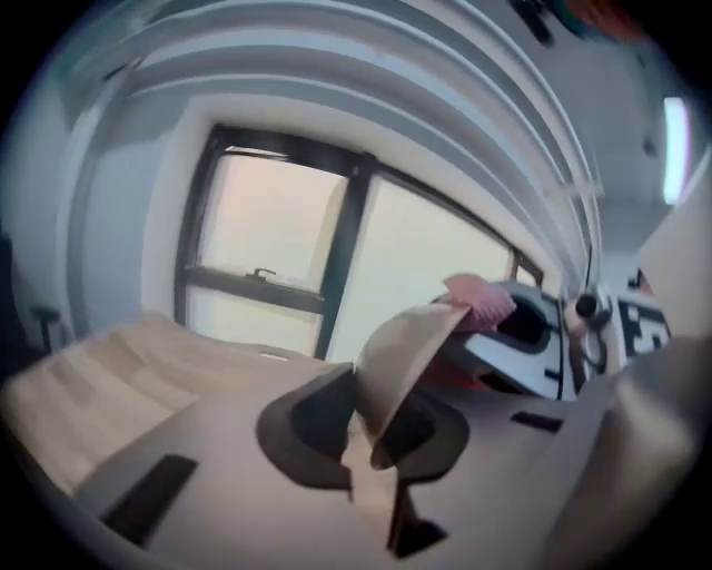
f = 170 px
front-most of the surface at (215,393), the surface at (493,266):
surface at (215,393)
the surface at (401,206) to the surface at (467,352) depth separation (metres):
0.89
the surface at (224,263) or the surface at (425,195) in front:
surface at (224,263)
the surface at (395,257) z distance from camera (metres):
1.03
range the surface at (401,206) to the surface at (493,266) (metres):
1.08
